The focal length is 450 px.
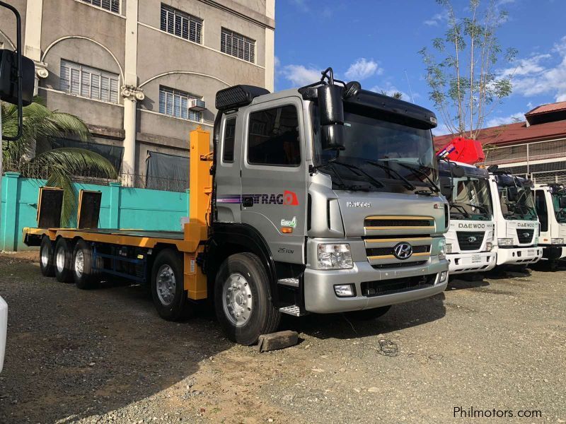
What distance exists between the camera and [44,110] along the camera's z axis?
539 inches

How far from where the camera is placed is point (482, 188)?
9.05 meters

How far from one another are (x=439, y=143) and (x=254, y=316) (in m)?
25.2

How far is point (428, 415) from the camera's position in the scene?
3307mm

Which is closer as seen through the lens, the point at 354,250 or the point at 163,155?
the point at 354,250

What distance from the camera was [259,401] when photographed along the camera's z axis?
3525 mm

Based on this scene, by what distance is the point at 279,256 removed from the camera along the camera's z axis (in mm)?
4457

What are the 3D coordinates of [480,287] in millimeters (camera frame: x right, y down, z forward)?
(3961, 1515, 9016)

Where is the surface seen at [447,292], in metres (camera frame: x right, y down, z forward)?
(3.03, 1.49, 8.25)

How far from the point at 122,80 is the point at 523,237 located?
14955mm

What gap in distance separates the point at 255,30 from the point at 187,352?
66.1 feet

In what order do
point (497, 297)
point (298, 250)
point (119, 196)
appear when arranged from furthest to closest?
1. point (119, 196)
2. point (497, 297)
3. point (298, 250)

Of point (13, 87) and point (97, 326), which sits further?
point (97, 326)

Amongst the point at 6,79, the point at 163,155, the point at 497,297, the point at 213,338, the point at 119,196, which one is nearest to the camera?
the point at 6,79

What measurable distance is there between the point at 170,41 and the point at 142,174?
5.74 m

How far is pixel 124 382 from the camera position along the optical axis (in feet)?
12.5

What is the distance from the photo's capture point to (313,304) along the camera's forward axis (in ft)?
13.5

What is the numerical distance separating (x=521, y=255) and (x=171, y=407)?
8.24 m

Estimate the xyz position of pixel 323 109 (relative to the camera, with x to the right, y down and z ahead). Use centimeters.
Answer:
(36, -92, 401)

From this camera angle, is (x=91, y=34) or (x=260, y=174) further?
(x=91, y=34)

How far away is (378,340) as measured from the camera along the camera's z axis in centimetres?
512

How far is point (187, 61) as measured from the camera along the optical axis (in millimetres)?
19266

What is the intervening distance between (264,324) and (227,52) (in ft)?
61.2
